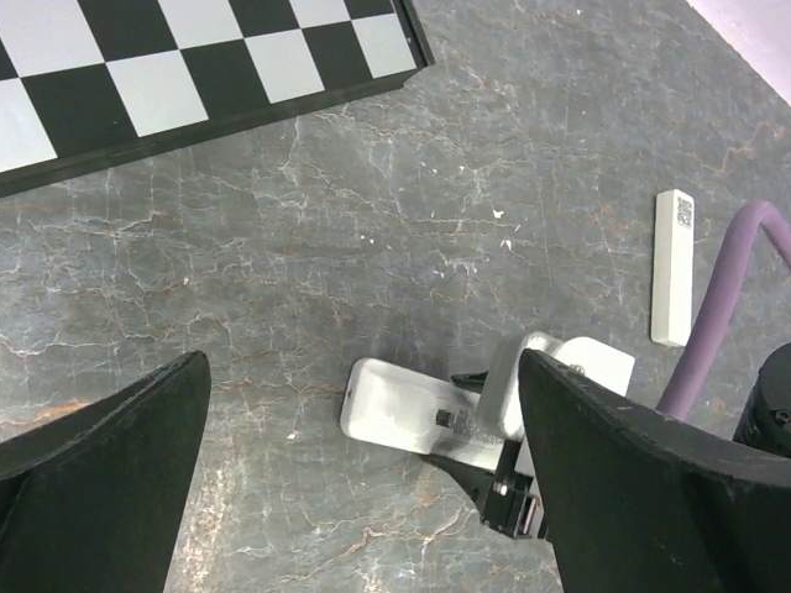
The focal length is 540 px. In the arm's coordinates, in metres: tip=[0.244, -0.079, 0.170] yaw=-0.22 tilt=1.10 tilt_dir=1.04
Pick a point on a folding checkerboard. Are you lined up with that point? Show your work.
Folding checkerboard: at (5, 95)
Where the gripper would land if lowered straight down: (210, 366)
Gap right in the picture: about -0.099 m
Gap up in the picture: about 0.111 m
Picture right, in the arm's axes = (cos(yaw), sin(yaw)) = (cos(-0.22), sin(-0.22)) = (0.976, -0.218)
Picture up, in the arm's axes = (-sin(yaw), cos(yaw)) = (0.218, 0.976)
Move = gap right * picture right + gap up * picture up = -0.099 * (0.976, -0.218) + 0.111 * (0.218, 0.976) = (-0.072, 0.130) m
New position = tip + move = (0.244, -0.079) + (-0.072, 0.130) = (0.172, 0.051) m
Distance to move = sqrt((-0.072)^2 + 0.130^2) = 0.149 m
Lined up (within 0.02 m)? 0.149 >= 0.02, so no
